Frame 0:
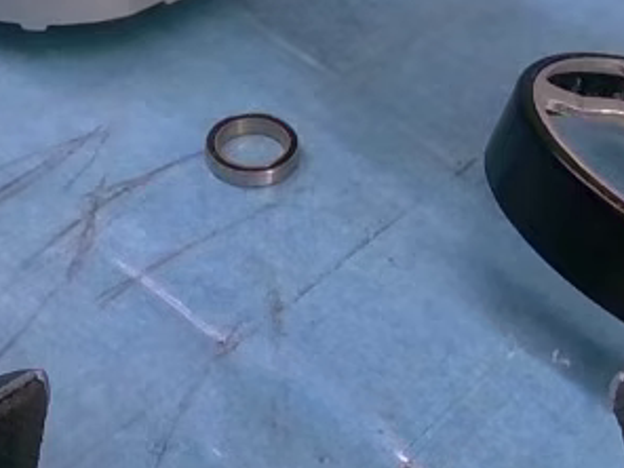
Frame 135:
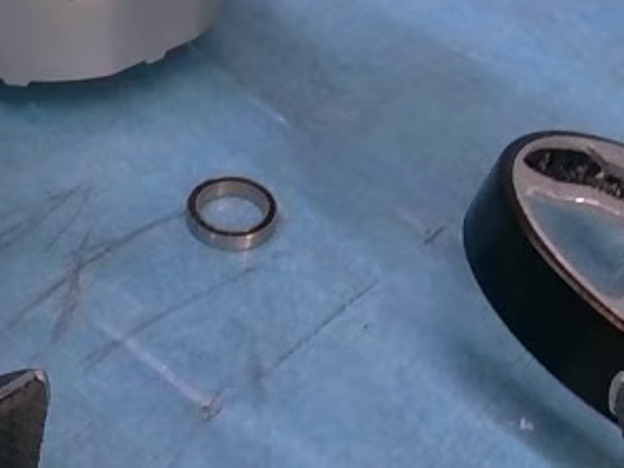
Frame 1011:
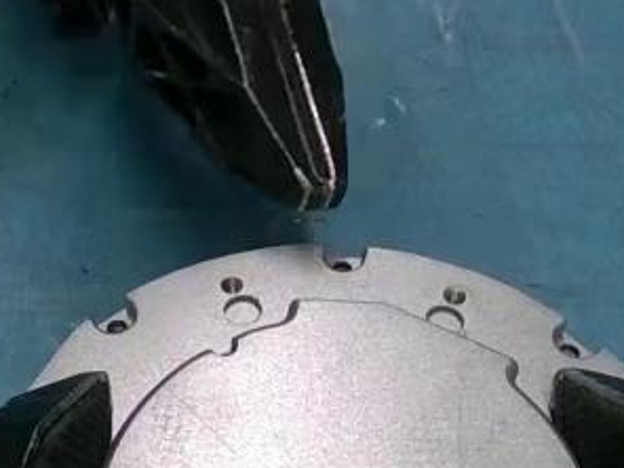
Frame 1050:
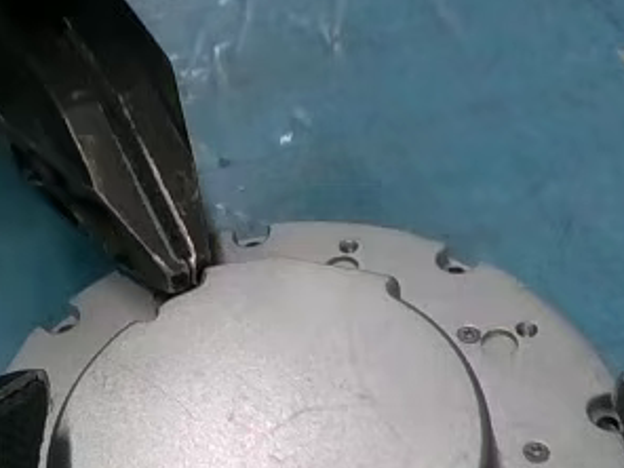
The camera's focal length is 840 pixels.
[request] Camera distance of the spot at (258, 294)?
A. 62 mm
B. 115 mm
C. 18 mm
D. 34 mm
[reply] B
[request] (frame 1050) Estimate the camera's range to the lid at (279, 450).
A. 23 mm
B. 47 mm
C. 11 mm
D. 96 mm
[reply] D
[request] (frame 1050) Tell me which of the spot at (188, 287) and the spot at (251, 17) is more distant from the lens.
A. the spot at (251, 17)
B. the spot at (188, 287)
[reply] A
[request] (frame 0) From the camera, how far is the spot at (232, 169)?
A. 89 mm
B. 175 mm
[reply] B
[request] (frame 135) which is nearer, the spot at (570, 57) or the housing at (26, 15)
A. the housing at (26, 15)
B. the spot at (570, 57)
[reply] A
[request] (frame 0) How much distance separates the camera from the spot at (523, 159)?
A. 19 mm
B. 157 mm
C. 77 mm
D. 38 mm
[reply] B
